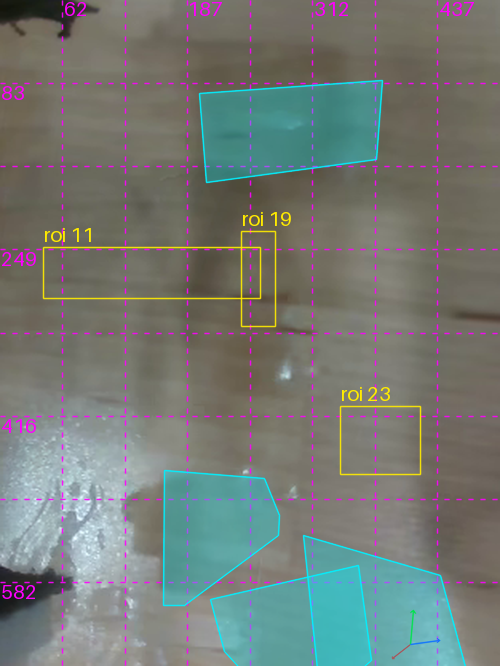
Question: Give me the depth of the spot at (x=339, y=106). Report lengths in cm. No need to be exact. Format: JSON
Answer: {"estimate_cm": 17}

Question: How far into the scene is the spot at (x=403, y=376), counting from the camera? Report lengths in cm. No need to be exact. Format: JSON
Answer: {"estimate_cm": 16}

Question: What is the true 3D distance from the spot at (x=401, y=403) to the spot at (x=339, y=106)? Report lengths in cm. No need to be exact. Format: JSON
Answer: {"estimate_cm": 5}

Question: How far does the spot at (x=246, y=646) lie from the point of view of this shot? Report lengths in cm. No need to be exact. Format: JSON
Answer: {"estimate_cm": 17}

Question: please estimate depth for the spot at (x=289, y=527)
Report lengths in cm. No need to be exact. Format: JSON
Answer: {"estimate_cm": 17}

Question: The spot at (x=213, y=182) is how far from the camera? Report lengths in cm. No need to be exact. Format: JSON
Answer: {"estimate_cm": 17}

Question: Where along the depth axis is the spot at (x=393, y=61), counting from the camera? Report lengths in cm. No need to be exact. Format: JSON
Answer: {"estimate_cm": 16}

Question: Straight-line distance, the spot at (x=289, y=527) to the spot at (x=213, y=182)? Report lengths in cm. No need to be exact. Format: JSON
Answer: {"estimate_cm": 6}

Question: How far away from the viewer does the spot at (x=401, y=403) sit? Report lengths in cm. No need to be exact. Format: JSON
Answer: {"estimate_cm": 16}

